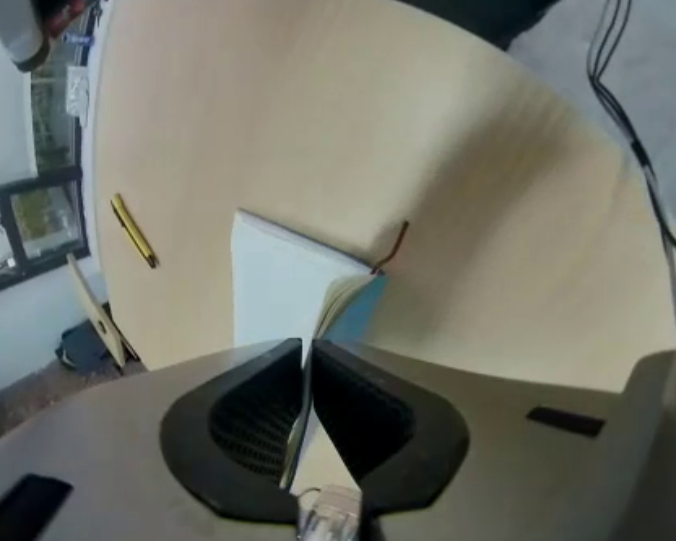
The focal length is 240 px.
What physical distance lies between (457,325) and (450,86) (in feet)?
0.53

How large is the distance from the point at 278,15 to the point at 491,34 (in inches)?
6.59

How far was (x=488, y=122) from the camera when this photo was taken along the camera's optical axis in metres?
0.12

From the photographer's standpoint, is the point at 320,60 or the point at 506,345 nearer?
the point at 320,60

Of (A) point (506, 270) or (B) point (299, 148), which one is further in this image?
(B) point (299, 148)

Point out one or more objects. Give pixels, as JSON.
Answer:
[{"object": "notebook", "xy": [277, 283]}]

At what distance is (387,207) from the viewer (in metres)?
0.17

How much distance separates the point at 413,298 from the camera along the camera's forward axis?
0.19m

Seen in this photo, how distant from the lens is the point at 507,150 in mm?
123

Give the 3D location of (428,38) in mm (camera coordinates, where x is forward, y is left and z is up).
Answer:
(109, -63, 139)

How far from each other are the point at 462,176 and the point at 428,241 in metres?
0.05

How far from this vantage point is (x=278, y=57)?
0.15 meters

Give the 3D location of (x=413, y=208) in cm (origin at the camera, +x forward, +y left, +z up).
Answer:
(16.3, -5.2, 4.1)

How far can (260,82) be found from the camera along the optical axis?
16.8cm

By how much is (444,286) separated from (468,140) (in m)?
0.10

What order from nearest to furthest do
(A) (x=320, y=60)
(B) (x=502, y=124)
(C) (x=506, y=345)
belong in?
(B) (x=502, y=124), (A) (x=320, y=60), (C) (x=506, y=345)

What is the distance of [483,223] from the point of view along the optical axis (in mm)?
147

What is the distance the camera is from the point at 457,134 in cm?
13.1
